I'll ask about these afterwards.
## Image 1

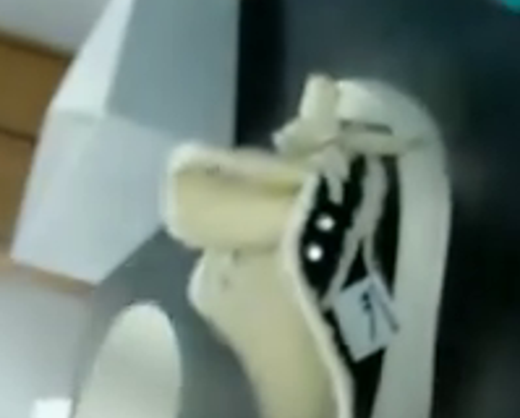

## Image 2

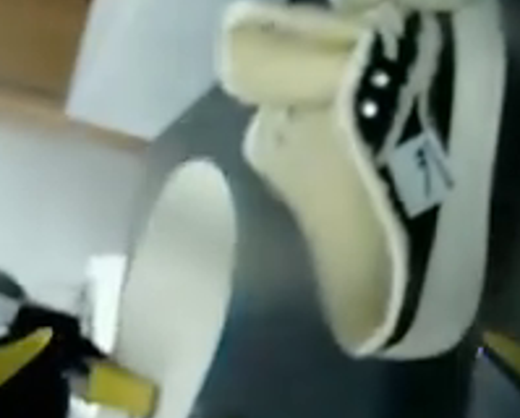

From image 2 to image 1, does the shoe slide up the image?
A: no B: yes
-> A: no
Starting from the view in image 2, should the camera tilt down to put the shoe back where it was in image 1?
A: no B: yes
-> A: no
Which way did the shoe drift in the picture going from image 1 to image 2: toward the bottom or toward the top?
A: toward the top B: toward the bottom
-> A: toward the top
